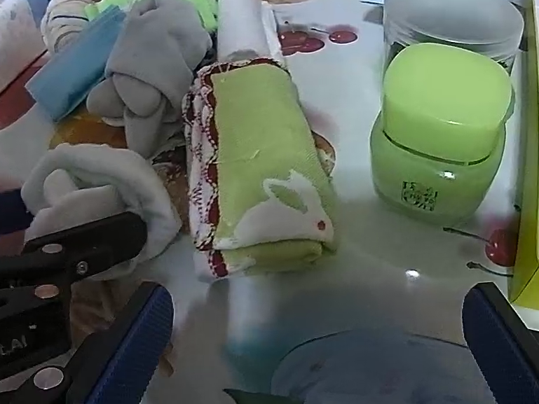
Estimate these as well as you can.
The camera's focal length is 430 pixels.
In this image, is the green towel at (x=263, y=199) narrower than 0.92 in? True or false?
False
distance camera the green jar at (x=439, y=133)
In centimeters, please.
14.3 cm
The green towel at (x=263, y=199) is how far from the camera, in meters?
0.156 m
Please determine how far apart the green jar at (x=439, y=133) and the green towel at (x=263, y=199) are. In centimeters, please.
6.6 cm
